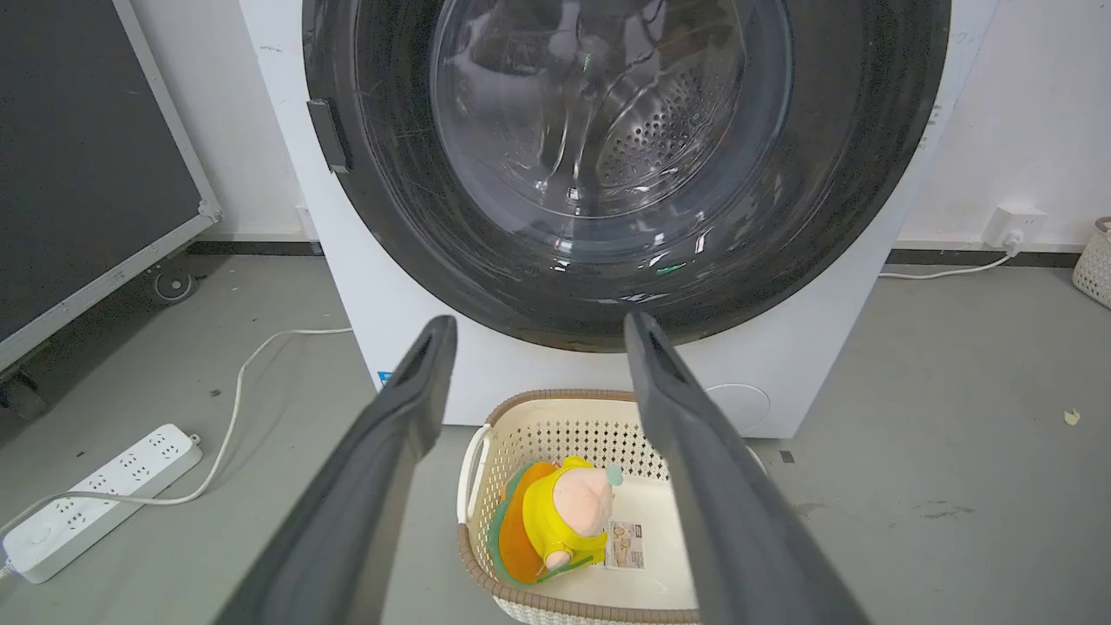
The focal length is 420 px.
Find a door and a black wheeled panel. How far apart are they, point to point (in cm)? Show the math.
Door: pixel (391, 191), depth ≈ 39.3 cm
Black wheeled panel: pixel (78, 164), depth ≈ 73.8 cm
Offset across the image ≈ 73.4 cm
Depth offset = 73.8 - 39.3 = 34.5 cm
Total distance = √(offset across the image² + depth offset²) = √(73.4² + 34.5²) = 81.1 cm
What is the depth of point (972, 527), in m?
0.518
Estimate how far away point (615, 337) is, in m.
0.446
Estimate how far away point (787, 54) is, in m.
0.337
